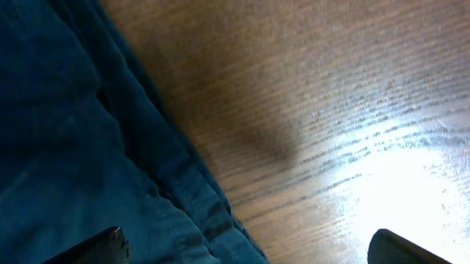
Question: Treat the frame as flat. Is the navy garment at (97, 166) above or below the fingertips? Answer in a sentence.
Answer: The navy garment at (97, 166) appears above the fingertips in the frame.

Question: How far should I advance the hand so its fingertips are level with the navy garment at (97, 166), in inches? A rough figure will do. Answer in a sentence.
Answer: The axial distance from the jaws to the navy garment at (97, 166) is 1 in.

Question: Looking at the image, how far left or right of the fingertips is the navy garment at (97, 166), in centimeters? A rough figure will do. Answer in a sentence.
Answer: The left/right displacement of the navy garment at (97, 166) relative to the tool tip is 7 cm left.

